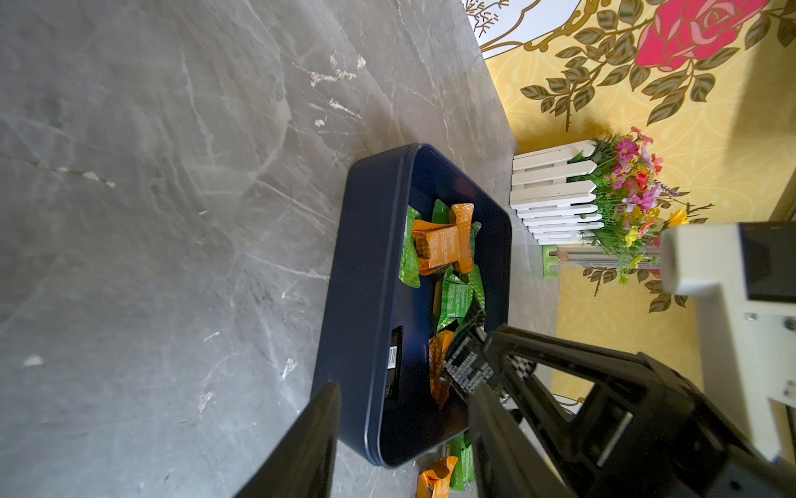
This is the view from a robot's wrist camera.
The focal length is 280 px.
the orange packet located at <460, 215> depth (from camera) (cm) = 28.1
end effector to the green packet located at <410, 265> axial (cm) = 14.0
sideways alignment to the green packet located at <410, 265> (cm; count right as positive) = 0.9
lateral correction for the orange packet located at <460, 215> = right
